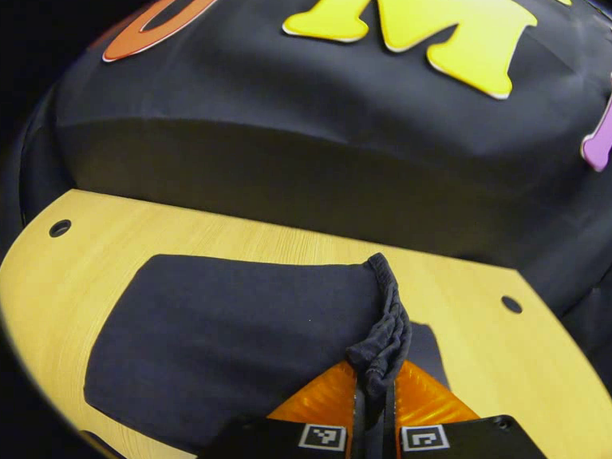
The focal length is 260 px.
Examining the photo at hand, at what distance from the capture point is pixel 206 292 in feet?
0.709

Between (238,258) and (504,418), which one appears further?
(238,258)

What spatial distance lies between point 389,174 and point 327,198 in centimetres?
10.7

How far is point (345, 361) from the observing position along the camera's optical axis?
127 millimetres

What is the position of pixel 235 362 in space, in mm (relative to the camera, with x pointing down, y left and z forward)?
(103, 58, 157)

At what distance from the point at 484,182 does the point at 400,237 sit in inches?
7.49

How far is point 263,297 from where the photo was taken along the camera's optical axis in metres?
0.216

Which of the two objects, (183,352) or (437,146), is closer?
(183,352)

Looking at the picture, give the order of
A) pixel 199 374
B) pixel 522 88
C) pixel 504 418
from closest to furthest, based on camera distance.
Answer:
pixel 504 418 → pixel 199 374 → pixel 522 88

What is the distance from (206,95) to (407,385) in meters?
0.429

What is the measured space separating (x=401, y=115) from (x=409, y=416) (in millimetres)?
368

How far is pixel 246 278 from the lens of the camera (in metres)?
0.236

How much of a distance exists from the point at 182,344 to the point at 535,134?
560 mm

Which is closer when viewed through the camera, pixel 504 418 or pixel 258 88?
pixel 504 418

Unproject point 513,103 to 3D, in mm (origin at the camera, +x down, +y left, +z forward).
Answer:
(-247, -296, 257)

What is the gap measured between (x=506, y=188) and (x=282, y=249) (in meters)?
0.402

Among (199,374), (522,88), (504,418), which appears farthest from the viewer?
(522,88)

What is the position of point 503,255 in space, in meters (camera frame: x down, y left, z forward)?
(0.056, -0.433, 0.438)

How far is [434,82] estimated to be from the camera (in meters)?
0.270

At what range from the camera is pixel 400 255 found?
1.432 feet

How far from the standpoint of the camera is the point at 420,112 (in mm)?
299

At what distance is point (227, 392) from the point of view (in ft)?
0.447

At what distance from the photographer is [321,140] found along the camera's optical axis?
1.122 feet
